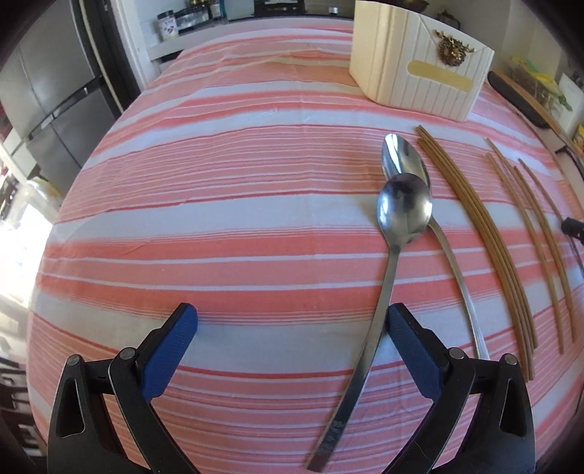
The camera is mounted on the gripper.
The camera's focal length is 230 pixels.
[INFO] est. distance the surface at <200, 76> to the surface at <341, 99>: 240 mm
[INFO] the surface at <200, 76>/the surface at <341, 99> closer to camera: the surface at <341, 99>
[INFO] the surface at <383, 203> farther than the surface at <274, 347> by: 22 mm
